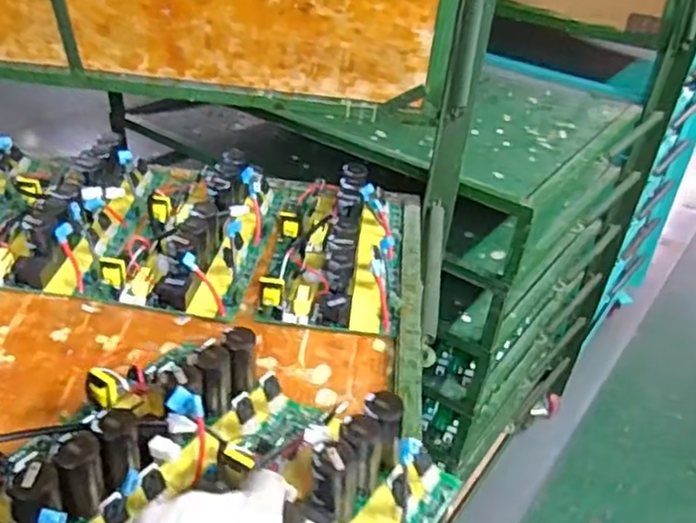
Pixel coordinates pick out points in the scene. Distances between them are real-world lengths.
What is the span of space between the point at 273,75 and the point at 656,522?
1.350 m

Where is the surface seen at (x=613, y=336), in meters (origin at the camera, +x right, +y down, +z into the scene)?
(0.823, 0.232, 2.047)

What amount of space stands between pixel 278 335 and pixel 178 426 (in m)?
0.162

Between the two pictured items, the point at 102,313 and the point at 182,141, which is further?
the point at 182,141

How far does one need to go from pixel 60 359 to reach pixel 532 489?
1.267 metres

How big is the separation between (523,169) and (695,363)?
1.509m

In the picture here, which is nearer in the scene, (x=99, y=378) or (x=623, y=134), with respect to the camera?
(x=99, y=378)

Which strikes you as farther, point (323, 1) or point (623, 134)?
point (623, 134)

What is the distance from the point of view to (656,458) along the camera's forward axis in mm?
1675

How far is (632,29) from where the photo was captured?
1182 mm

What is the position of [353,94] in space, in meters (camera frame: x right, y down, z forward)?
(0.007, -0.193, 0.763)

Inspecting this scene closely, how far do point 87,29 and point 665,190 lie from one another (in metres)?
1.628

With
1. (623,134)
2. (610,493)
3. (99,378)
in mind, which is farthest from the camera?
(610,493)

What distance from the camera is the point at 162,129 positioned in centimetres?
134.1

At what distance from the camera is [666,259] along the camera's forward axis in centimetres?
268.3

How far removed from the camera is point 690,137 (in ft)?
5.885

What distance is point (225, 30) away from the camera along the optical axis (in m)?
0.727

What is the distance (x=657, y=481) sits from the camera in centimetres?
160.6

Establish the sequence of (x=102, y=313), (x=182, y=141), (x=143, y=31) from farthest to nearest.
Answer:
(x=182, y=141) > (x=143, y=31) > (x=102, y=313)

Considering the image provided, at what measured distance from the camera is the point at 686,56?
1.171 metres

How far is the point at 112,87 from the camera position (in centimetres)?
80.0

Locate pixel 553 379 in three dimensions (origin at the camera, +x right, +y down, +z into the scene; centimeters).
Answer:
(49.7, 28.6, 159.5)

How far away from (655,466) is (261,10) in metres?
1.497
